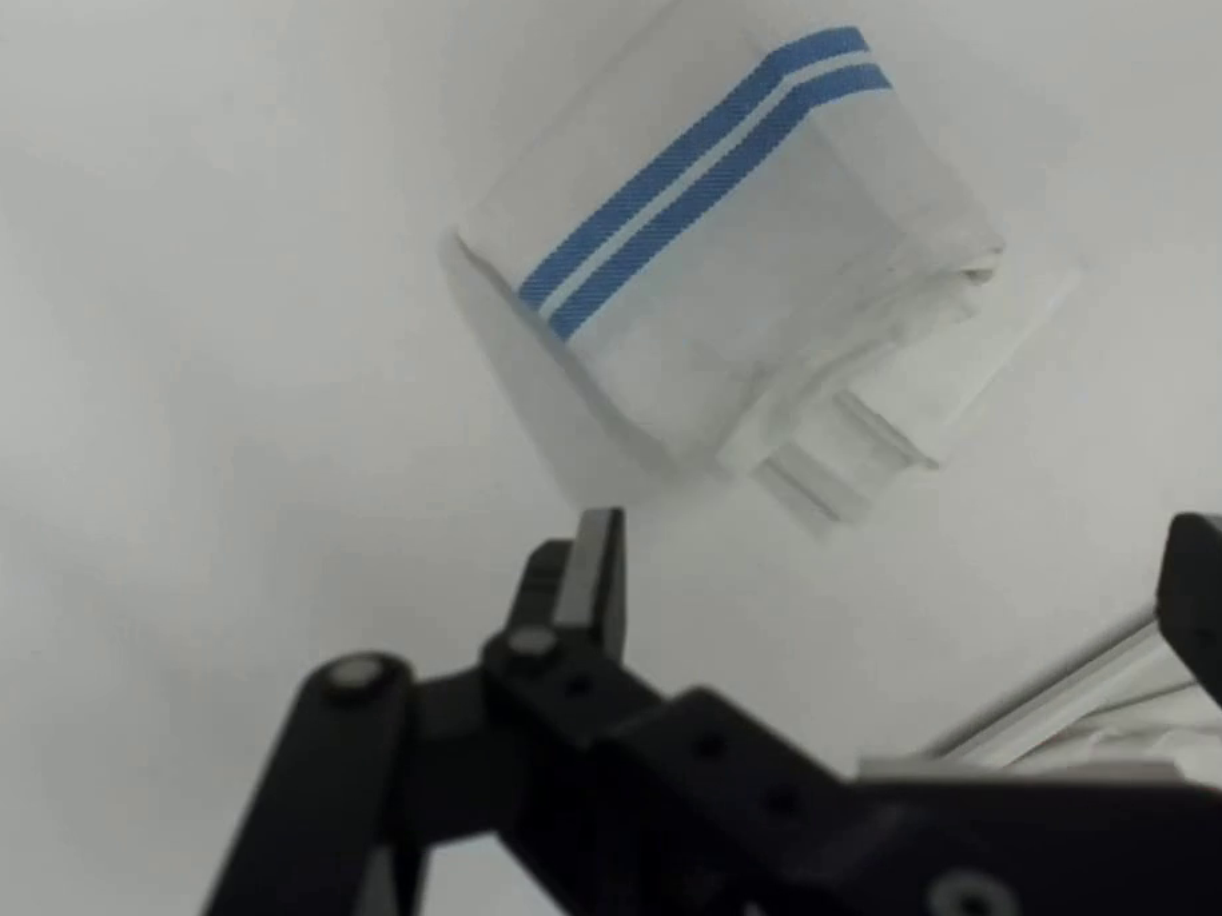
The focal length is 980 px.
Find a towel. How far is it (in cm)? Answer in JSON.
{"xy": [741, 277], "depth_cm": 32.9}
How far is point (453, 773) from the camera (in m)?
0.109
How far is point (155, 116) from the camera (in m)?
0.316
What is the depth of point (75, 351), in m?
0.333
